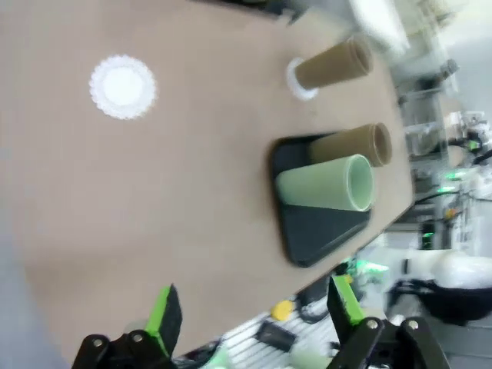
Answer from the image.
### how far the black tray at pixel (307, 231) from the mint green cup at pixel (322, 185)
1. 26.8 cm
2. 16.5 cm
2.

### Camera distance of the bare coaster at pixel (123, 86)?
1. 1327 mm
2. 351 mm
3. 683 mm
2.

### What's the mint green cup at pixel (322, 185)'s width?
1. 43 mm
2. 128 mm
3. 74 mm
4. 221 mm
3.

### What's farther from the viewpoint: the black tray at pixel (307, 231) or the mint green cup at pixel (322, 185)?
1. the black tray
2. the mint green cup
1.

